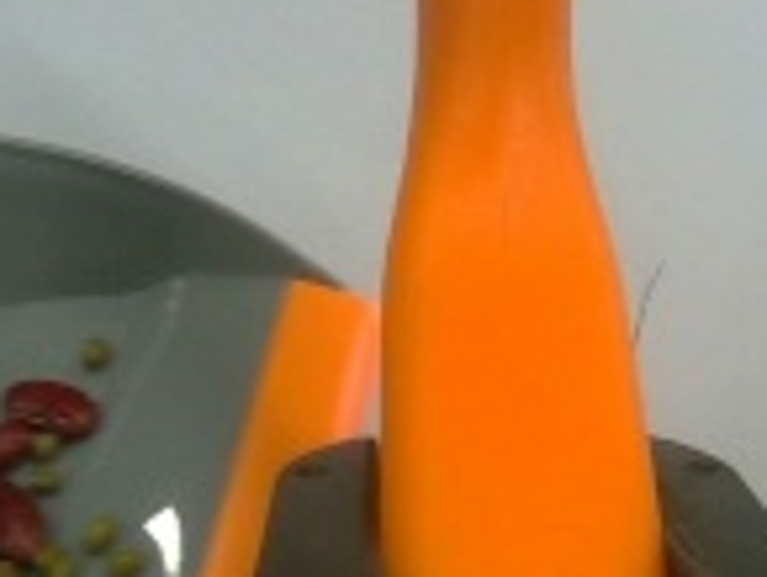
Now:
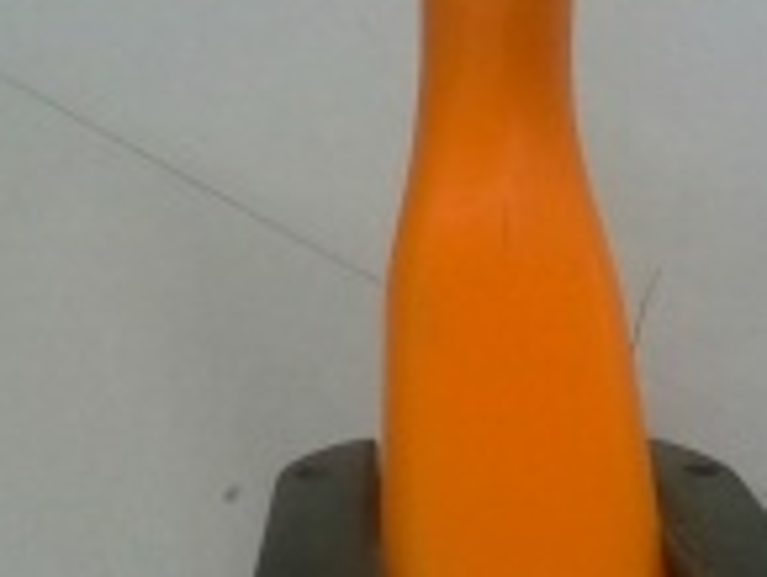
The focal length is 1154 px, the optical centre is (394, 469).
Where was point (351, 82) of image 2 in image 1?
out of view
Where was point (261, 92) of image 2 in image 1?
out of view
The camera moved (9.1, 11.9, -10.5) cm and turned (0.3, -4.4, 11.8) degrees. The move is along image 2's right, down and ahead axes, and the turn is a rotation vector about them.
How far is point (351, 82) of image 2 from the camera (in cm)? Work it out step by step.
Same point in image 1: out of view, so can't triangulate
Estimated depth ≈ 24.1 cm
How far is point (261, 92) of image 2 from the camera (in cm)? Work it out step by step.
Same point in image 1: out of view, so can't triangulate
Estimated depth ≈ 24.5 cm
